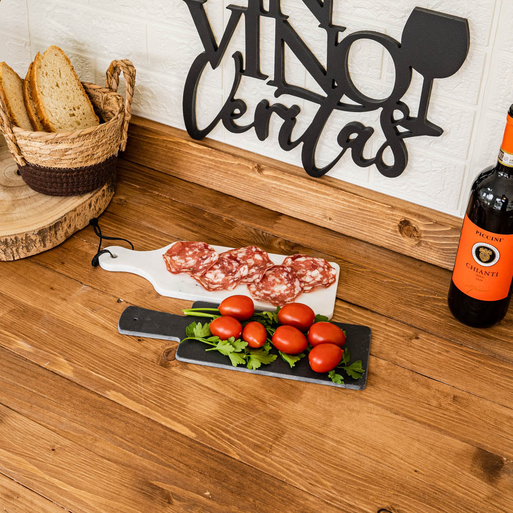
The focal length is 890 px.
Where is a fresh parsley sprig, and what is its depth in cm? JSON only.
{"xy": [216, 342], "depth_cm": 101.8}
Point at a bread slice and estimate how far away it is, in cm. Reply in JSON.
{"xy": [60, 93], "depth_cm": 119.5}
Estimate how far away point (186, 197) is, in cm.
128.5
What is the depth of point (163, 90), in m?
1.287
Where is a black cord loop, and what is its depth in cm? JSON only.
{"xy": [101, 238], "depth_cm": 119.4}
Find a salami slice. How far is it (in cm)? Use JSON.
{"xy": [190, 257], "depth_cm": 112.9}
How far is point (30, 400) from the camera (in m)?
0.980
